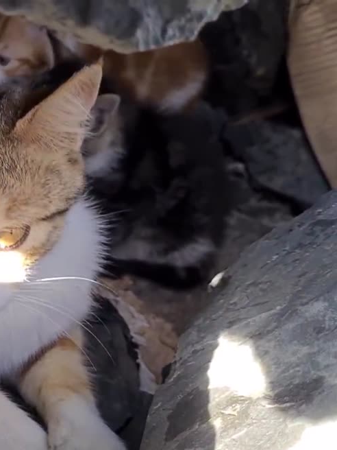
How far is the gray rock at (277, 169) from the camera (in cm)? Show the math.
Opposite edges: (255, 119), (297, 208)
Real size: about 6.2 cm
Size in the image = sqrt((297 - 255)^2 + (208 - 119)^2) = 98 px
Focal length: about 1740 px
Depth = focal length * real size / size in the image = 1740 * 6.2 / 98 = 110.1 cm
